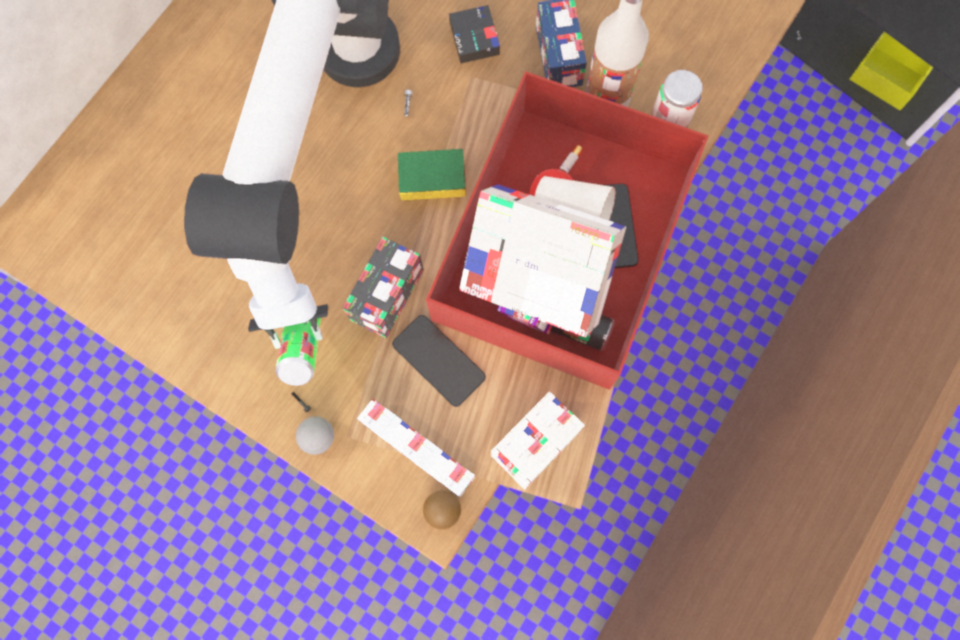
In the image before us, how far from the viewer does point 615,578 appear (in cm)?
203.4

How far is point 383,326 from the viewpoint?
133.7 centimetres

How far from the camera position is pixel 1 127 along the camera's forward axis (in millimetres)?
1368

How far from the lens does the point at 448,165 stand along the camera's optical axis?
142.7cm

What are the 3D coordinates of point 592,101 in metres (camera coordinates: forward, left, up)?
(1.374, -0.176, 0.341)

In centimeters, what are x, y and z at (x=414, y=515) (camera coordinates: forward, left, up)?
(132.4, 9.8, -29.4)

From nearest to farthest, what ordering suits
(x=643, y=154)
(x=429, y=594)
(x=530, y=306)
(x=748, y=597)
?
1. (x=748, y=597)
2. (x=530, y=306)
3. (x=643, y=154)
4. (x=429, y=594)

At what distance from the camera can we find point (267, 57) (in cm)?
115.1

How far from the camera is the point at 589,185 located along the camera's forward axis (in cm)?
130.2

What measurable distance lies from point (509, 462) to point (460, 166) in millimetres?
487

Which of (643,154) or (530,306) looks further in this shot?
(643,154)

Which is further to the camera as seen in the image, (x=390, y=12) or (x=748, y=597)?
(x=390, y=12)

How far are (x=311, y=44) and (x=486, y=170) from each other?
1.073ft

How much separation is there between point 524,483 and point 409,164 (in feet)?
1.79

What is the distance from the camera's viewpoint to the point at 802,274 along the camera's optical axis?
2213 millimetres

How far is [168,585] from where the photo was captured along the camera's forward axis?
2046mm

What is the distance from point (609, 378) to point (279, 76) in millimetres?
623
